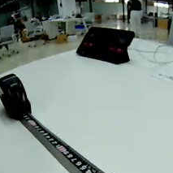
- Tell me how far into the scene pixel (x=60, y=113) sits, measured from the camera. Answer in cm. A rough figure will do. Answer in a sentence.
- Relative to the camera, pixel (x=60, y=113) sits at a depth of 34 cm.
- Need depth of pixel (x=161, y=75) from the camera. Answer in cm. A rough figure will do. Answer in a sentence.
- Pixel (x=161, y=75) appears at a camera distance of 49 cm.
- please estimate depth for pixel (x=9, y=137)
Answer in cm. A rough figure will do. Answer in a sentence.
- Pixel (x=9, y=137) sits 29 cm from the camera.
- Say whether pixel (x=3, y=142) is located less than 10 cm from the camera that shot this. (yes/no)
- no
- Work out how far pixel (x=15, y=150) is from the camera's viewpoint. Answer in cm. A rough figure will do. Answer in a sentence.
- Along the camera's viewing axis, pixel (x=15, y=150) is 25 cm out.
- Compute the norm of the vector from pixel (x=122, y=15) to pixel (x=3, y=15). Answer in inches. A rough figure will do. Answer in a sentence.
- The distance from pixel (x=122, y=15) to pixel (x=3, y=15) is 155 in.
